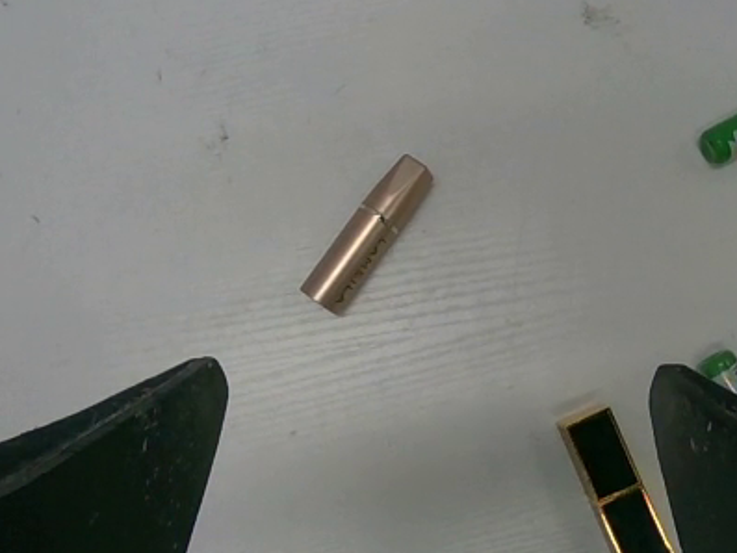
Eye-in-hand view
To make the rose tube bump the black-gold lipstick by a sideways shove, should the shove go leftward or rightward, as the camera sees it?
rightward
Turned a quarter turn clockwise, would the black-gold lipstick sit above the rose tube in the picture?
no
If a level laser beam moves upward across the image from its bottom, which of the rose tube or the black-gold lipstick does it cross first?
the black-gold lipstick
